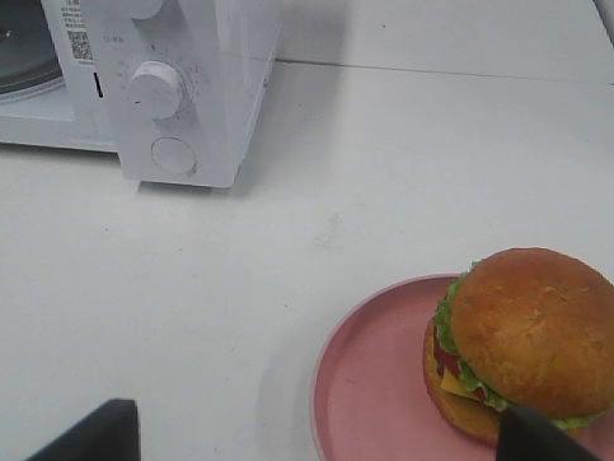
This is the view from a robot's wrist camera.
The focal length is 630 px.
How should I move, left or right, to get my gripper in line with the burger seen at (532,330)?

right

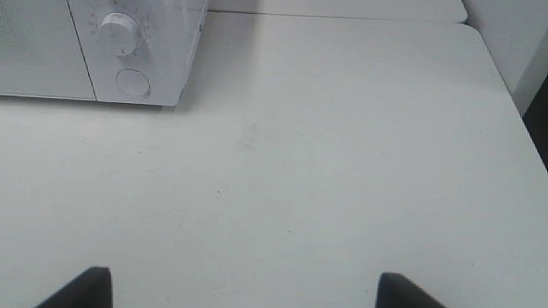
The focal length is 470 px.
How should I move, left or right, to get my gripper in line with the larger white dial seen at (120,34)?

left

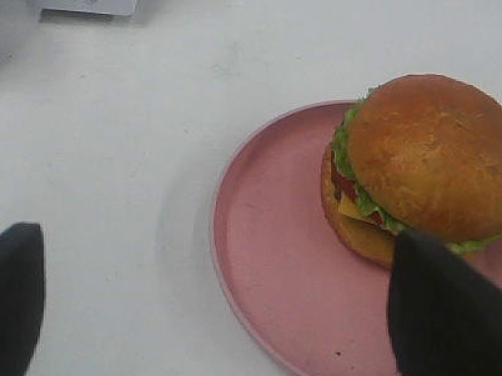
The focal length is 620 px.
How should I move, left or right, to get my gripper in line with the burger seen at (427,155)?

right

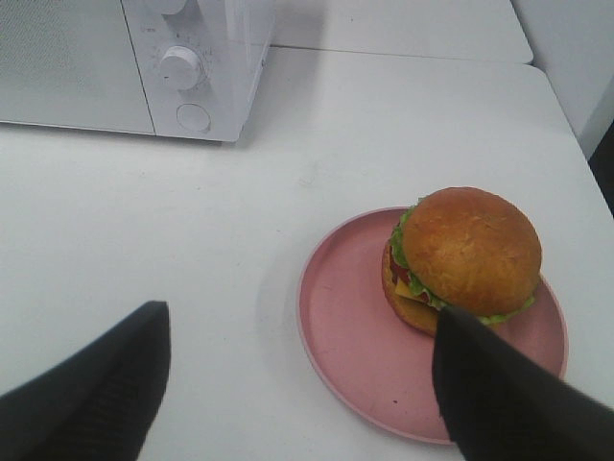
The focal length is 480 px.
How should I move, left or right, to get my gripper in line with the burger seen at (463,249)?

right

